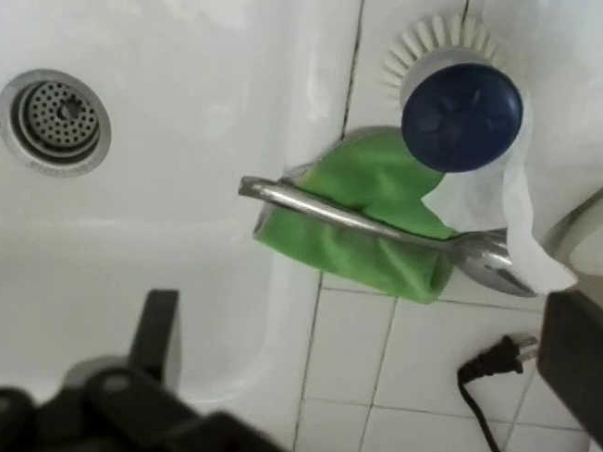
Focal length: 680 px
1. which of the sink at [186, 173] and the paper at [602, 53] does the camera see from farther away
I'd go with the sink.
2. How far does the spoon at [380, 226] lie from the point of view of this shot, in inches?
Close to 17.2 in.
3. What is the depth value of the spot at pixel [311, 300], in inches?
Maybe 19.1 in.
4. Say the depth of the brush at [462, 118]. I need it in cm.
Its depth is about 33.7 cm.
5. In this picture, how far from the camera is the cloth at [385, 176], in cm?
42.7 cm.
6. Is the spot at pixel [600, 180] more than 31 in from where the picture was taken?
No.
